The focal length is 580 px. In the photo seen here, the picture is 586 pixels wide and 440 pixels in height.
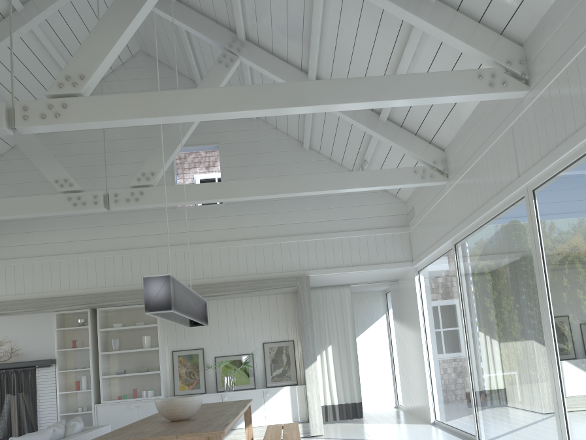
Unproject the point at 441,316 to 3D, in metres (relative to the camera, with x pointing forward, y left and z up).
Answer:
(7.78, -2.04, -1.31)

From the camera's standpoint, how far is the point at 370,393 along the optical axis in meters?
11.4

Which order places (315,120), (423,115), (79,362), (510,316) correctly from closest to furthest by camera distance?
(510,316)
(423,115)
(315,120)
(79,362)

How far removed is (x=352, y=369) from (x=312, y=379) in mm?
1585

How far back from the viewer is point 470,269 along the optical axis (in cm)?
635

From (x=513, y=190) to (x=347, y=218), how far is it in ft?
14.0

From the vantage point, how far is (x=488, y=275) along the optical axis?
19.0 ft

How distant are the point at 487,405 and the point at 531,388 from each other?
123 cm

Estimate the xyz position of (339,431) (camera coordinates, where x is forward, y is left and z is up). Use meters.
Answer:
(8.54, -0.71, -3.24)

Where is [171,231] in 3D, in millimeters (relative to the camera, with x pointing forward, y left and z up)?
(9045, 1888, -179)

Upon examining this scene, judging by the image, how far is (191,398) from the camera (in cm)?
444

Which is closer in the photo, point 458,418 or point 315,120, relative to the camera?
point 458,418

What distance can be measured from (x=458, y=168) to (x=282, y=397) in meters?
4.33

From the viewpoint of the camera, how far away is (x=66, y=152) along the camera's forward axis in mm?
9336

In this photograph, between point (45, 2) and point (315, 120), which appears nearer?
point (45, 2)

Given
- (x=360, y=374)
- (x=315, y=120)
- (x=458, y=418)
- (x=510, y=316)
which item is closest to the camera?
(x=510, y=316)

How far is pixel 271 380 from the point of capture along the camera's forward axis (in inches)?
346

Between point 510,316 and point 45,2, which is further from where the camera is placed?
point 45,2

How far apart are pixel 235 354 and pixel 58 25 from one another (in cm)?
523

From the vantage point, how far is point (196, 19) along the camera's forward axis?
7.32 meters

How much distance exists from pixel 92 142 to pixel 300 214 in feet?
11.4

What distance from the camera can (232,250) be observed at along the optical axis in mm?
8985

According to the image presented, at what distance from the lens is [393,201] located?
9.19 meters
